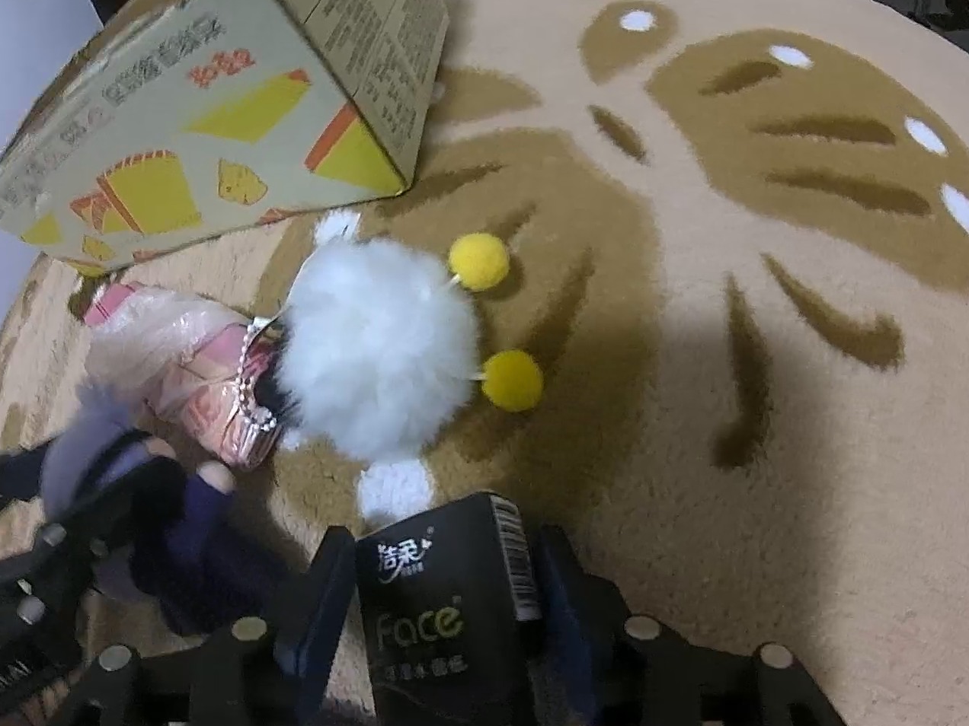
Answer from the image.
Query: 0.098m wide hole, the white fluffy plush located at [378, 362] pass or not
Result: Yes
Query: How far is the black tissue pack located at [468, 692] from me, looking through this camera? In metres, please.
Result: Looks like 0.089m.
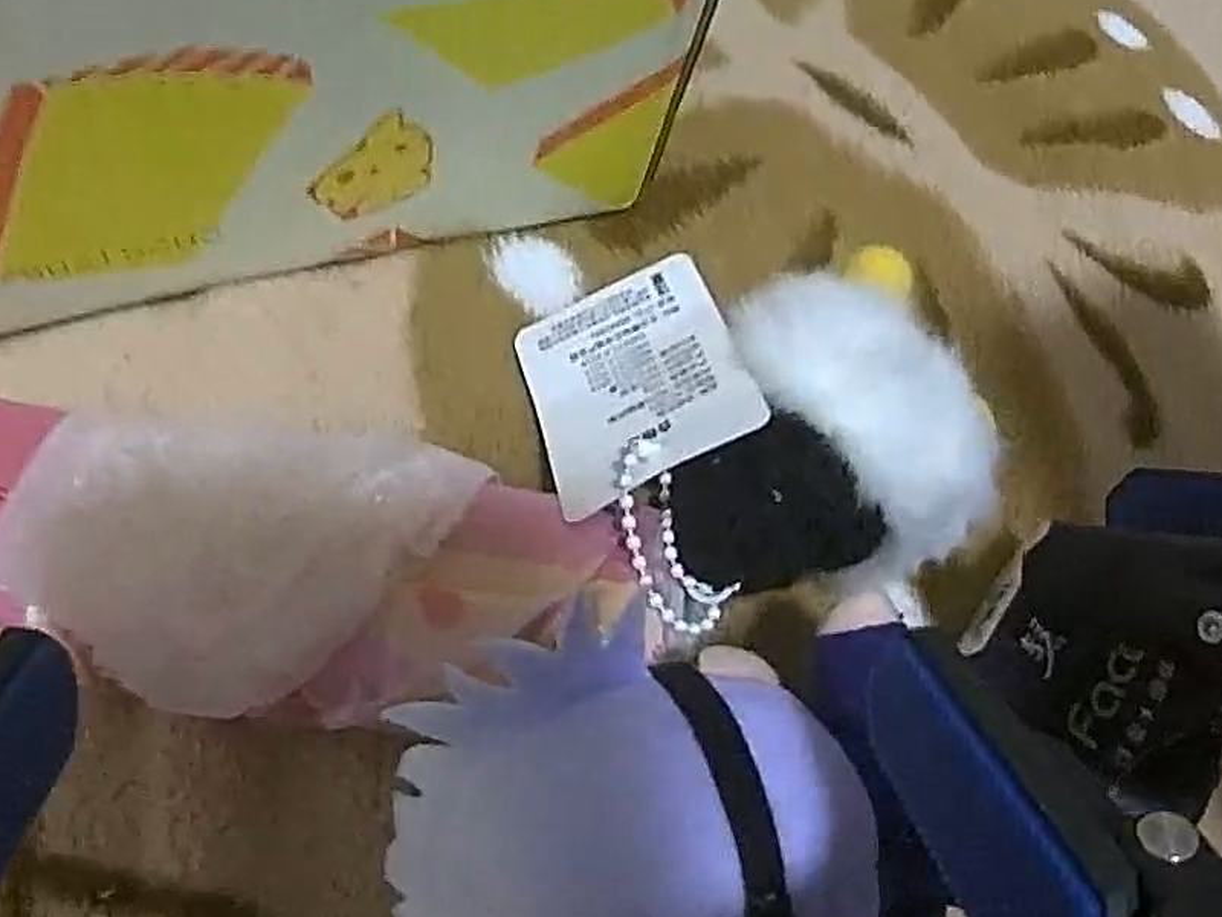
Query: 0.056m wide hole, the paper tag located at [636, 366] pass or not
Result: Yes
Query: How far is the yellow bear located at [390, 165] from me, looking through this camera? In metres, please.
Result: Looks like 0.178m.
